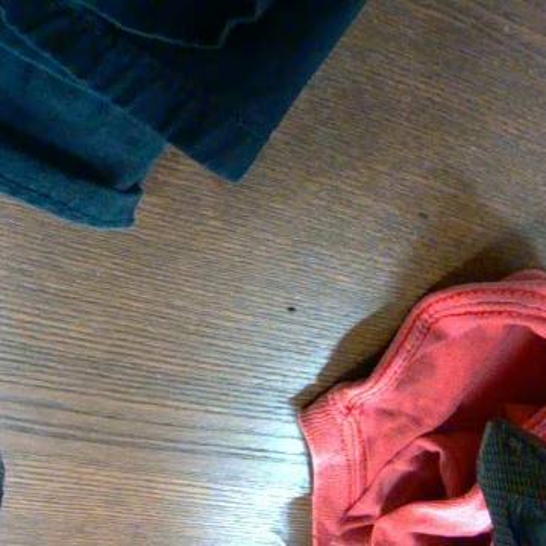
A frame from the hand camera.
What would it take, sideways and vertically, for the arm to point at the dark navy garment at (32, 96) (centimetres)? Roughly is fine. 4 left, then 6 up
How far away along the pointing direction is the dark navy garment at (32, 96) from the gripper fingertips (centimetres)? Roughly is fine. 3
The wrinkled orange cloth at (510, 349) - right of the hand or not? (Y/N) Y
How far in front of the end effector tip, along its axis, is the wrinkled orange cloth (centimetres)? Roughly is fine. 7
